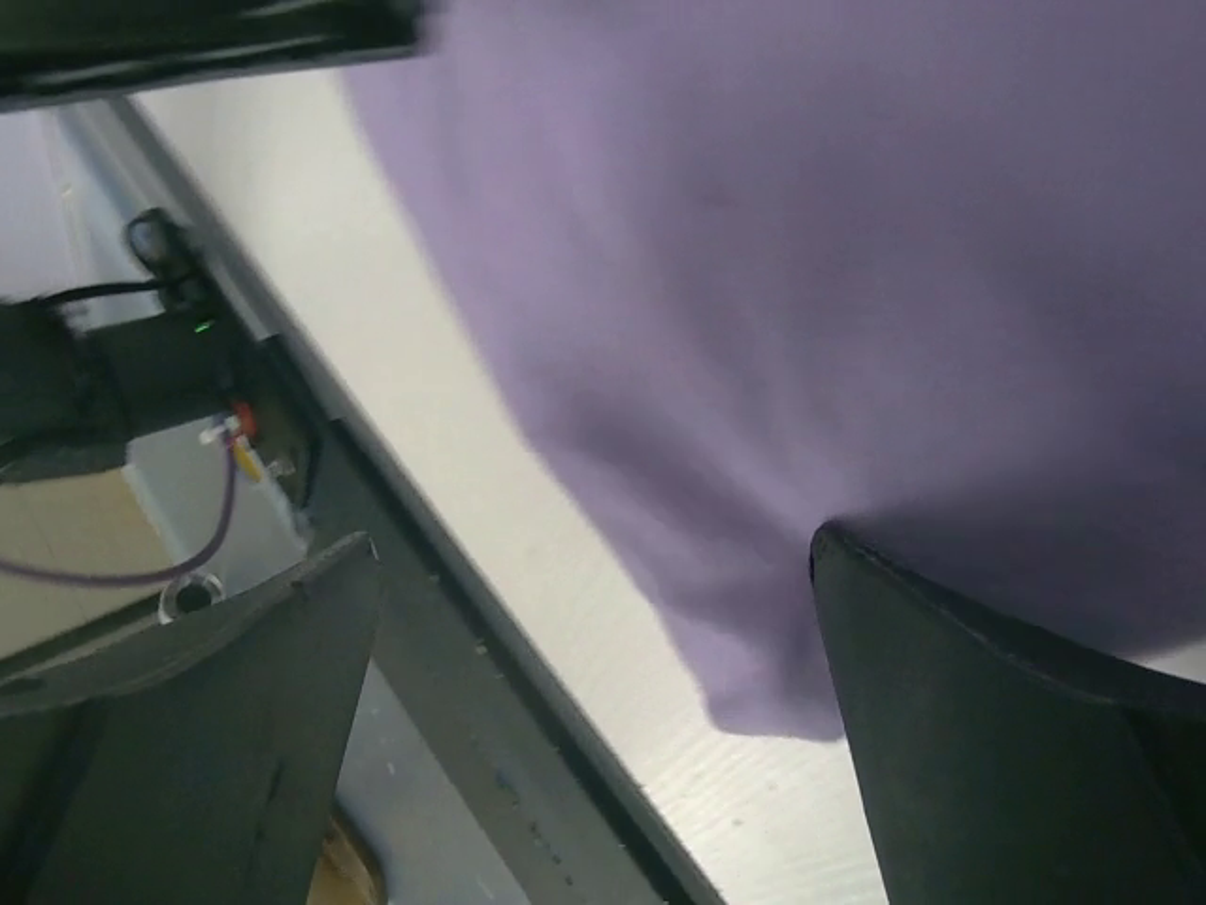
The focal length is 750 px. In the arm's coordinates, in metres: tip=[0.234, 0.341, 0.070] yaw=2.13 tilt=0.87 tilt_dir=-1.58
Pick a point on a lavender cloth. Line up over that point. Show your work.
Lavender cloth: pixel (794, 264)
Going straight down, the gripper lands at: (765, 448)
Error right in the image ≈ 0.003 m
Error up in the image ≈ 0.046 m
Image right, in the arm's axes = (cos(yaw), sin(yaw)) = (cos(2.13), sin(2.13)) = (-0.531, 0.848)
Image up, in the arm's axes = (-sin(yaw), cos(yaw)) = (-0.848, -0.531)
Move = error right × image right + error up × image up = 0.003 × (-0.531, 0.848) + 0.046 × (-0.848, -0.531) = (-0.041, -0.022) m
New position = tip + move = (0.234, 0.341) + (-0.041, -0.022) = (0.193, 0.319) m
Length of the move = √((-0.041)² + (-0.022)²) = 0.047 m
Lined up before moving (within 0.02 m)? 0.047 ≥ 0.02, so no
